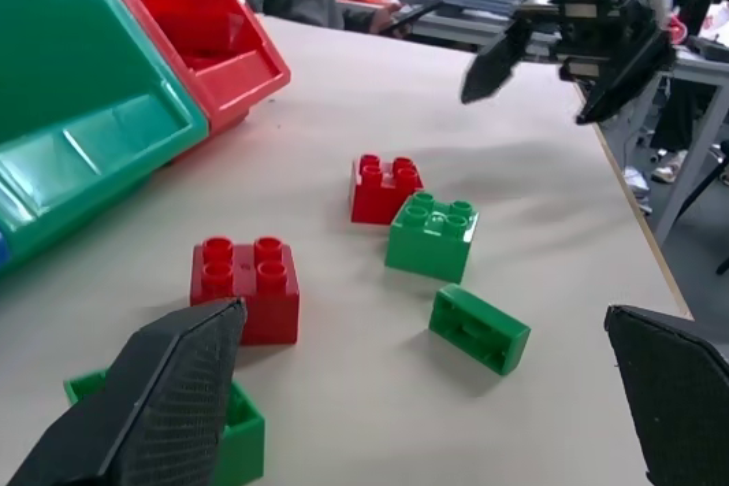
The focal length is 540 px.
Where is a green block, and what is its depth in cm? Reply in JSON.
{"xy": [479, 329], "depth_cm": 18.5}
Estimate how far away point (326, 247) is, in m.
0.242
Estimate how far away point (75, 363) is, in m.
0.161
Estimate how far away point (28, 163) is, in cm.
16.9
